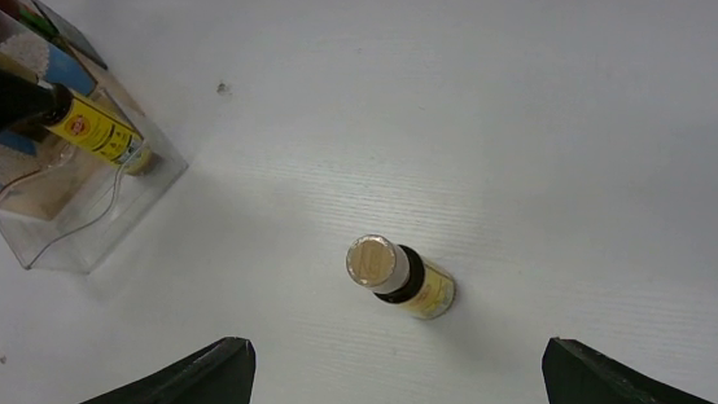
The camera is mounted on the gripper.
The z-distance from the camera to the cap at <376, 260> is 26 centimetres.
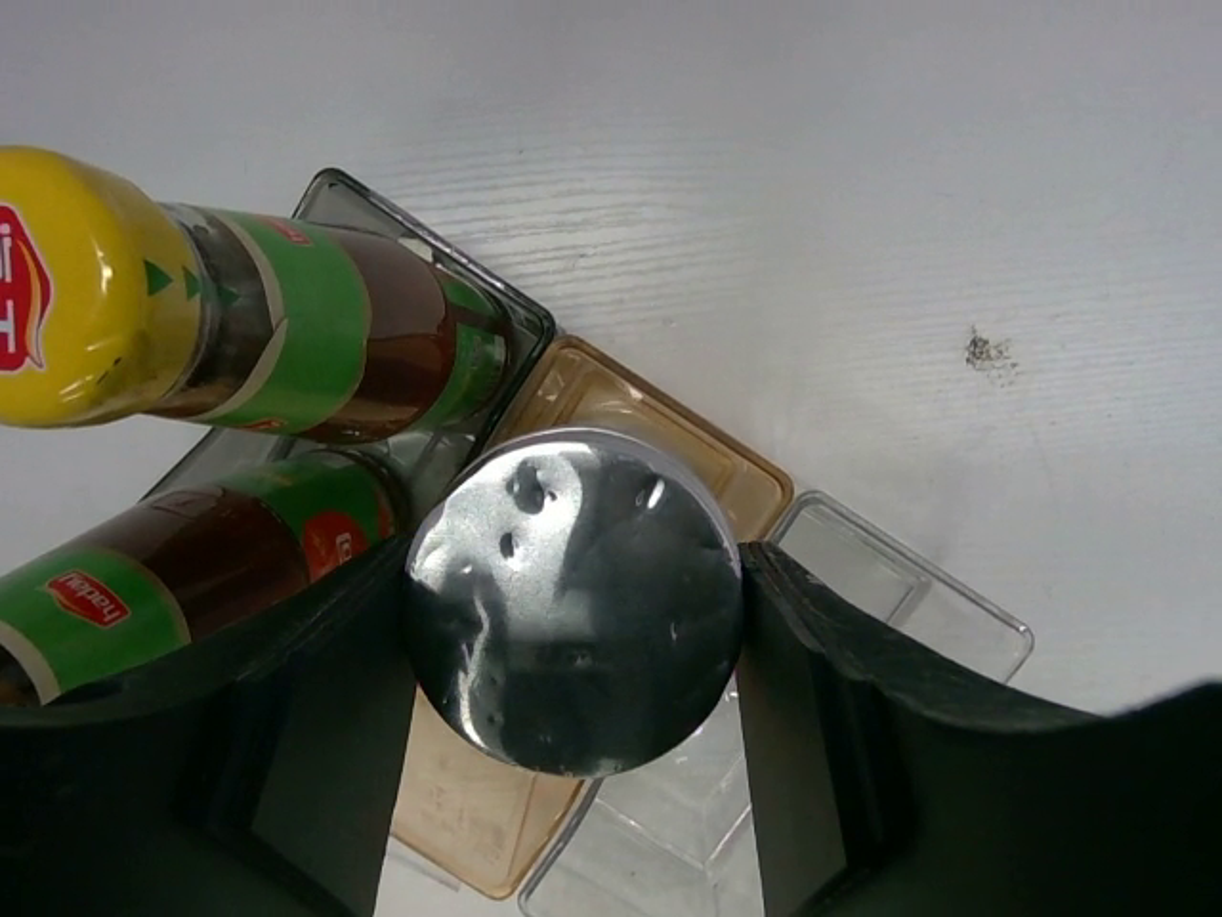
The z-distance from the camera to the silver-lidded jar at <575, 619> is 12 centimetres.
